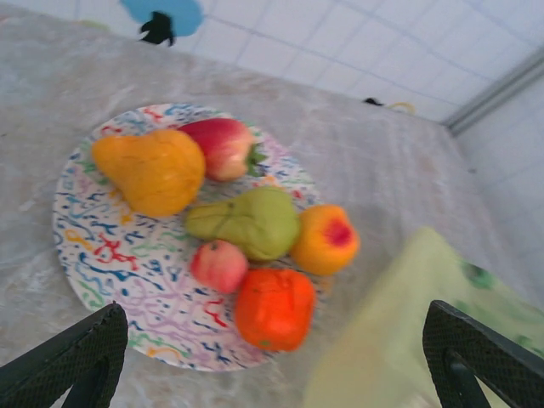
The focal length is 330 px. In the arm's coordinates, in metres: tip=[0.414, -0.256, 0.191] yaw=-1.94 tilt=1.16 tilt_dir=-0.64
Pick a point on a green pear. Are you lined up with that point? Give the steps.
Green pear: pixel (246, 223)
Where the gripper would land, going straight down: (139, 384)
Offset right in the image ≈ 0.046 m
Offset up in the image ≈ 0.108 m
Image right, in the arm's axes = (cos(yaw), sin(yaw)) = (cos(-1.94), sin(-1.94)) = (-0.361, -0.933)
Image up, in the arm's axes = (-sin(yaw), cos(yaw)) = (0.933, -0.361)
Move = offset right * image right + offset up * image up = 0.046 * (-0.361, -0.933) + 0.108 * (0.933, -0.361) = (0.084, -0.082) m
Goal = tip + move = (0.414, -0.256) + (0.084, -0.082) = (0.498, -0.338) m
Distance to move = sqrt(0.084^2 + (-0.082)^2) = 0.117 m
Lined up (within 0.02 m)? 0.117 >= 0.02, so no
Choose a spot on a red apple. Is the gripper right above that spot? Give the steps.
Red apple: pixel (225, 149)
Where the gripper would land, going straight down: (139, 384)
Offset right in the image ≈ 0.022 m
Offset up in the image ≈ 0.175 m
Image right, in the arm's axes = (cos(yaw), sin(yaw)) = (cos(-1.94), sin(-1.94)) = (-0.361, -0.933)
Image up, in the arm's axes = (-sin(yaw), cos(yaw)) = (0.933, -0.361)
Move = offset right * image right + offset up * image up = 0.022 * (-0.361, -0.933) + 0.175 * (0.933, -0.361) = (0.155, -0.084) m
Goal = tip + move = (0.414, -0.256) + (0.155, -0.084) = (0.569, -0.340) m
Distance to move = sqrt(0.155^2 + (-0.084)^2) = 0.176 m
Lined up (within 0.02 m)? 0.176 >= 0.02, so no
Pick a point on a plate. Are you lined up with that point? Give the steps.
Plate: pixel (103, 246)
Where the gripper would land, going straight down: (139, 384)
Offset right in the image ≈ -0.046 m
Offset up in the image ≈ 0.086 m
Image right, in the arm's axes = (cos(yaw), sin(yaw)) = (cos(-1.94), sin(-1.94)) = (-0.361, -0.933)
Image up, in the arm's axes = (-sin(yaw), cos(yaw)) = (0.933, -0.361)
Move = offset right * image right + offset up * image up = -0.046 * (-0.361, -0.933) + 0.086 * (0.933, -0.361) = (0.097, 0.012) m
Goal = tip + move = (0.414, -0.256) + (0.097, 0.012) = (0.511, -0.244) m
Distance to move = sqrt(0.097^2 + 0.012^2) = 0.098 m
Lined up (within 0.02 m)? 0.098 >= 0.02, so no
